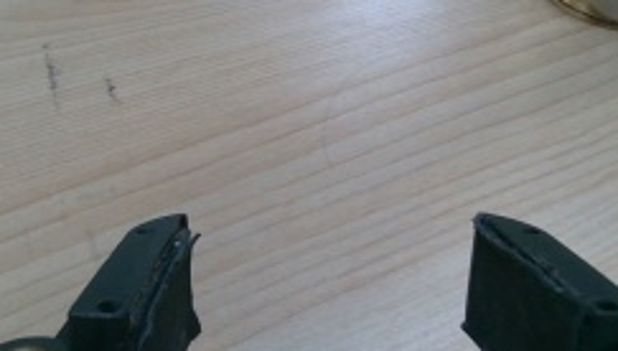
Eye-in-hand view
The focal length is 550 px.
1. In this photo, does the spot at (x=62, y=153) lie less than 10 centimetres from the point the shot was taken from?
No
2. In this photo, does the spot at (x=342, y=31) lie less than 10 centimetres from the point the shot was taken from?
No
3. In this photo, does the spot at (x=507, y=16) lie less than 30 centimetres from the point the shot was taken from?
Yes
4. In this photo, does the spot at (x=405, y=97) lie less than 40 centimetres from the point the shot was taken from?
Yes
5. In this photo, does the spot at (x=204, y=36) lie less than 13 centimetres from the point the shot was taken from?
No
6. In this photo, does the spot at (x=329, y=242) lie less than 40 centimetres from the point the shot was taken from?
Yes
